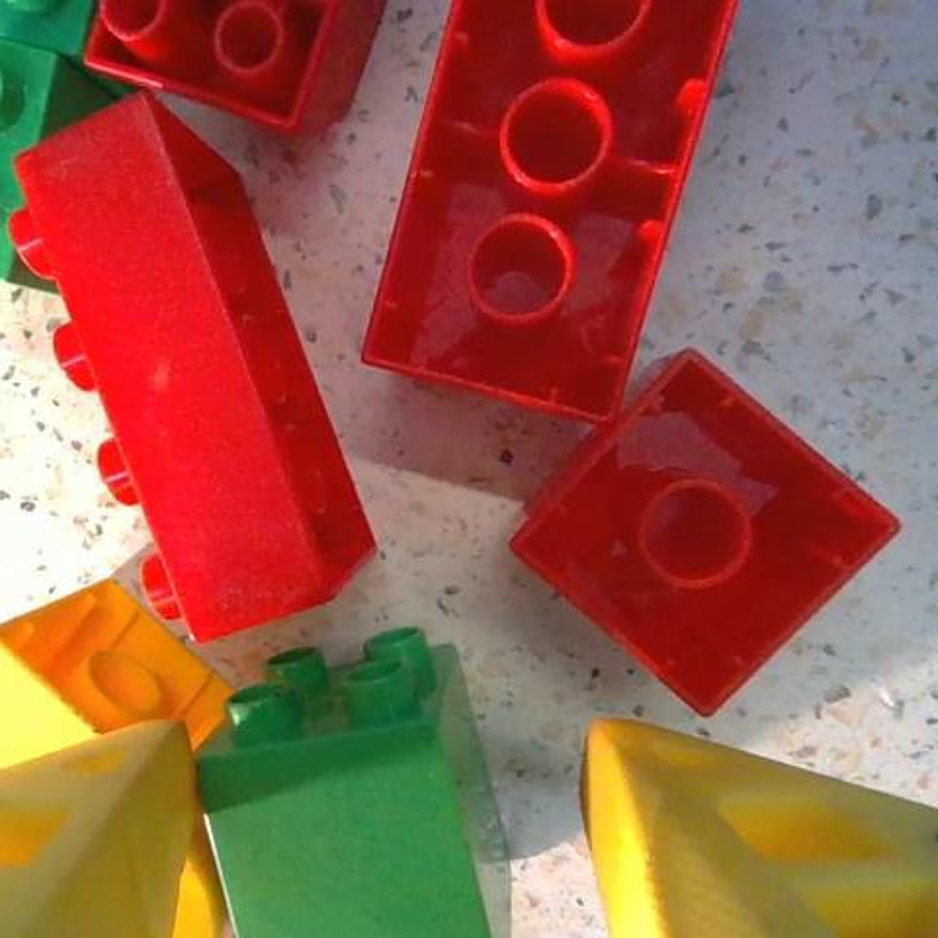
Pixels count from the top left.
The camera's distance to the green four-stud lego @ (344, 782) comes out to 9 cm.
